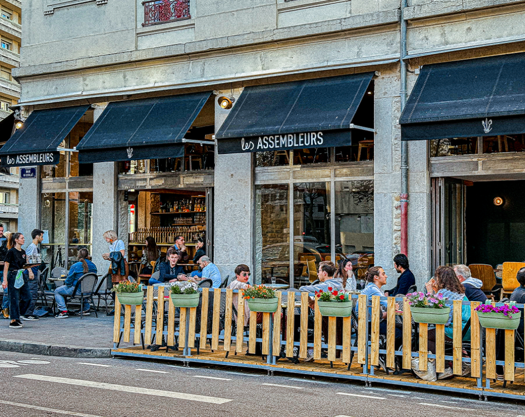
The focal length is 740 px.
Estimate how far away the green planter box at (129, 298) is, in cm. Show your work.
Edges: (117, 298), (143, 297)
Physical span ≈ 36.6 cm
Apparent span = √((143 − 117)² + (298 − 297)²) = 26 px
Distance from the camera = focal length × physical span / apparent span = 740 × 36.6 / 26 = 1041.7 cm
